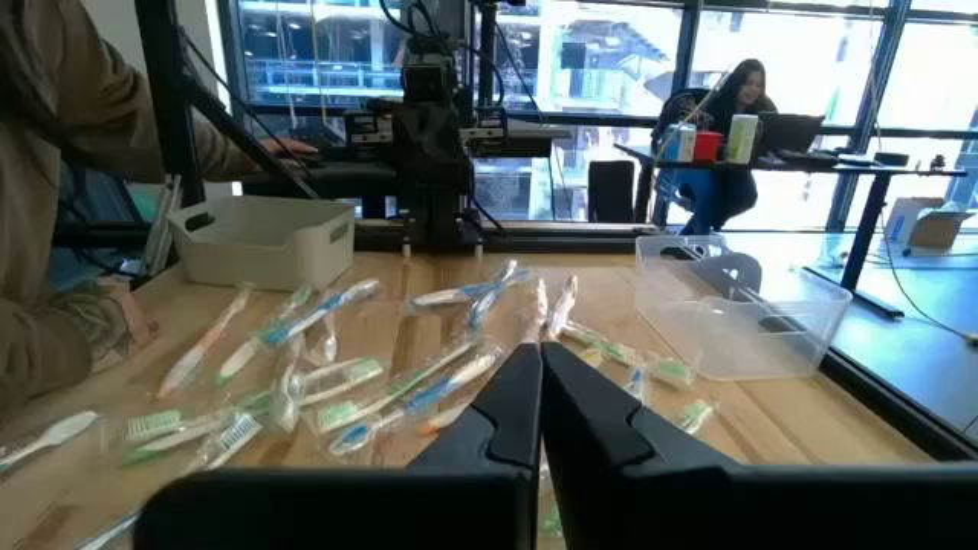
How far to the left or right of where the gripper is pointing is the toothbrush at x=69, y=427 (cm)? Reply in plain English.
I need to move sideways to line up with the toothbrush at x=69, y=427, and the move is 31.2 centimetres to the left.

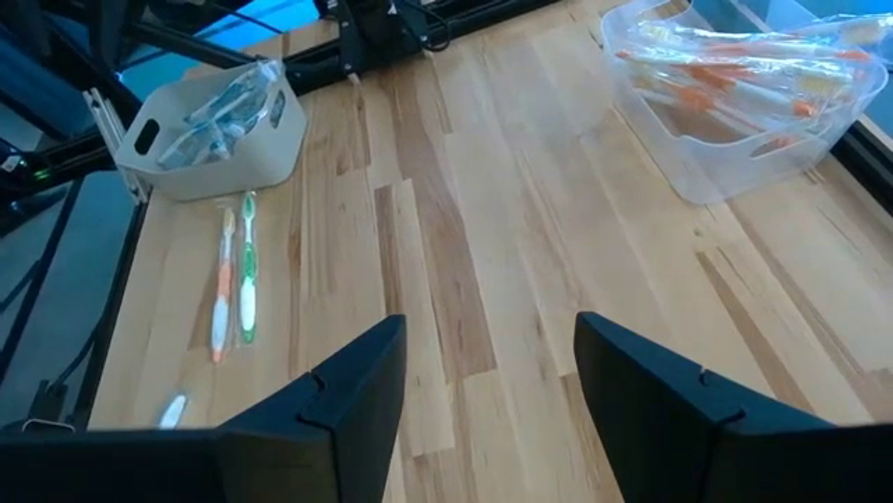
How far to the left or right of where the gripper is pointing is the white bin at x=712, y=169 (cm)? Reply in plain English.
I need to move sideways to line up with the white bin at x=712, y=169, and the move is 18.8 centimetres to the right.

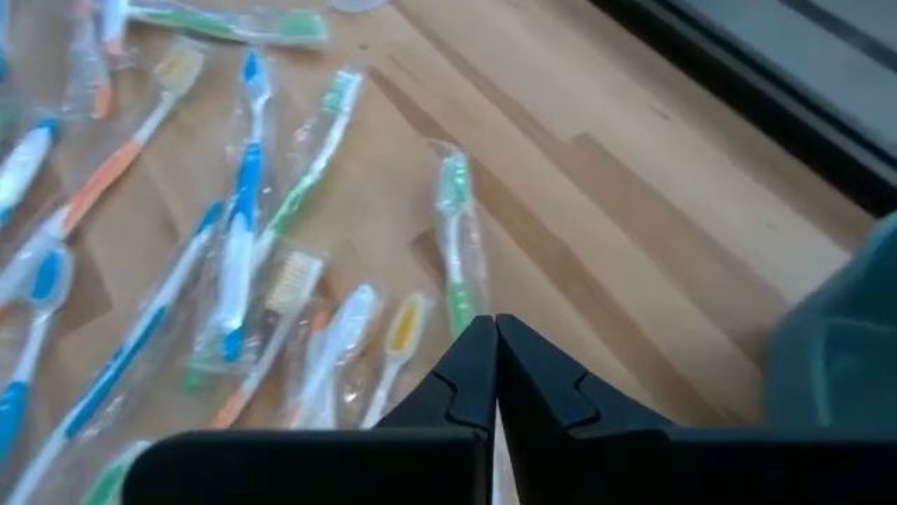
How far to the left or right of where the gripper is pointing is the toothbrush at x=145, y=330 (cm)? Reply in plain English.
I need to move sideways to line up with the toothbrush at x=145, y=330, and the move is 15.3 centimetres to the left.

